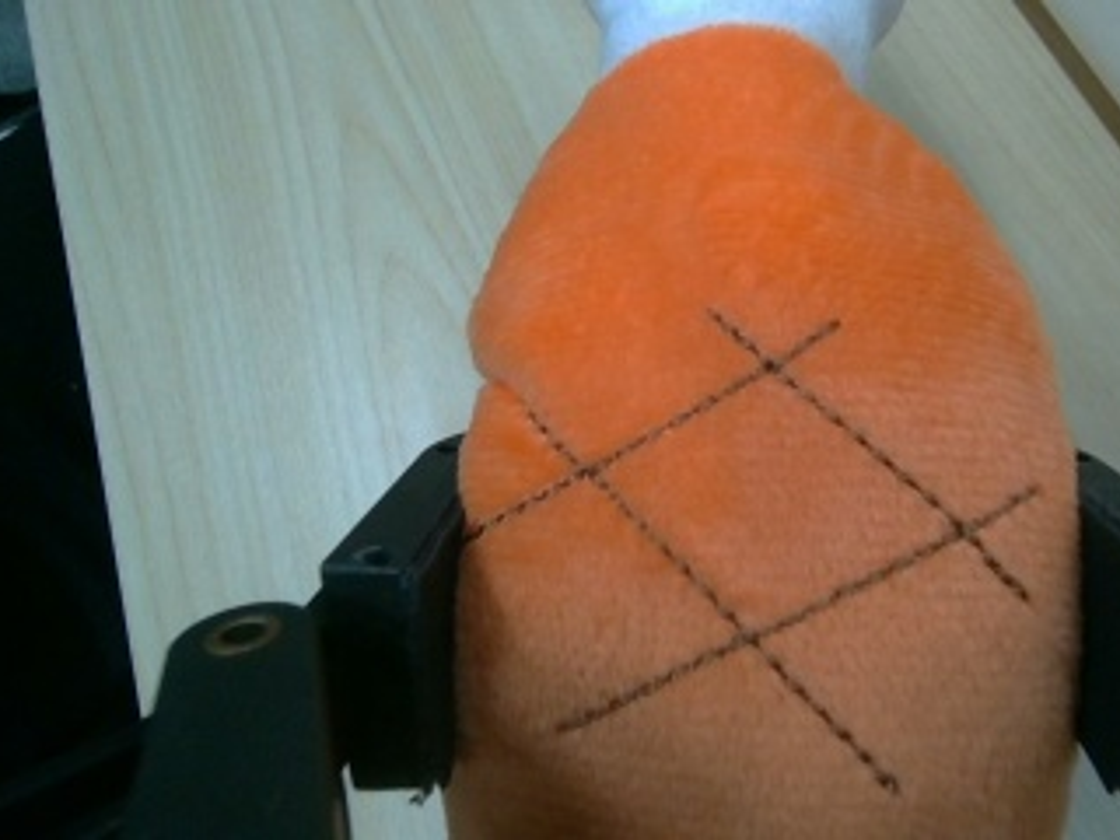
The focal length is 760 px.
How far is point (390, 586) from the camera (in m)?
0.067
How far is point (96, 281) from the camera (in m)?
0.167
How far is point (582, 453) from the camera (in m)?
0.072
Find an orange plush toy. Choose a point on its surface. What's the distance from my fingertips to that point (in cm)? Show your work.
Where the fingertips would meet: at (734, 464), depth ~ 11.2 cm
Orange plush toy: at (771, 568), depth ~ 6.8 cm
Ahead = object depth - fingertip depth = 6.8 - 11.2 = -4.4 cm
Right of the fingertips ~ 0.0 cm
Down from the fingertips ~ 0.7 cm
Straight-line distance = sqrt(ahead**2 + right**2 + down**2) = sqrt((-4.4)**2 + 0.0**2 + 0.7**2) = 4.5 cm
